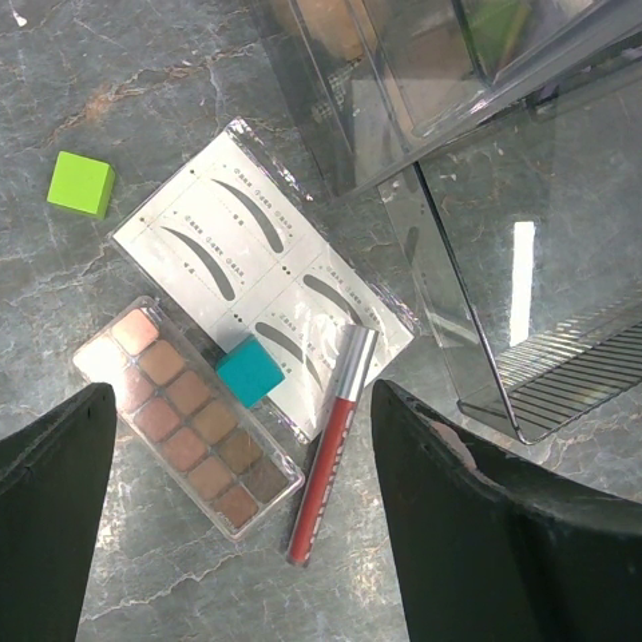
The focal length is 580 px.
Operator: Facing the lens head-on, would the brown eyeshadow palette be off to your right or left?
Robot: Right
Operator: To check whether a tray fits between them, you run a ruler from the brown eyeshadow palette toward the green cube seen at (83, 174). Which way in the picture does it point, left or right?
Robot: Left
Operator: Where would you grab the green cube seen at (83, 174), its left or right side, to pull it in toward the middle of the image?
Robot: Right
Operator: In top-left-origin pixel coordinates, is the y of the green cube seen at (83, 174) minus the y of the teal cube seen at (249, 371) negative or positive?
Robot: Negative
